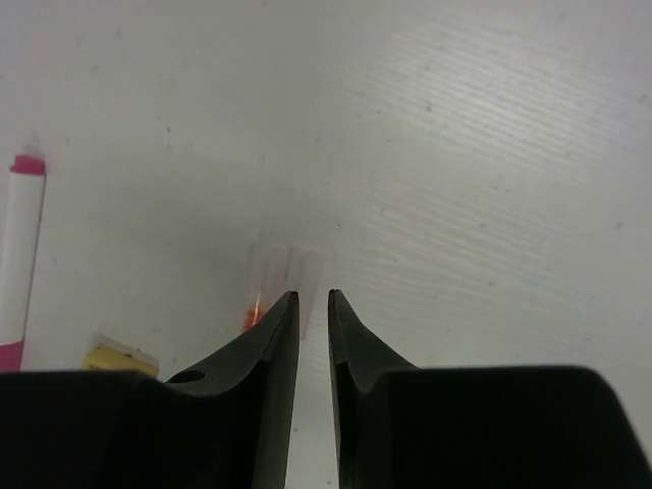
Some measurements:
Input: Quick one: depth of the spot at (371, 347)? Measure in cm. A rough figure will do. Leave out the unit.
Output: 9
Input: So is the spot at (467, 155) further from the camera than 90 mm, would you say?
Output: yes
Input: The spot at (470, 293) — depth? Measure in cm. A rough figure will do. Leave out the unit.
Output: 19
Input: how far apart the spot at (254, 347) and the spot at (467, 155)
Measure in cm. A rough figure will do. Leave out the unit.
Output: 13
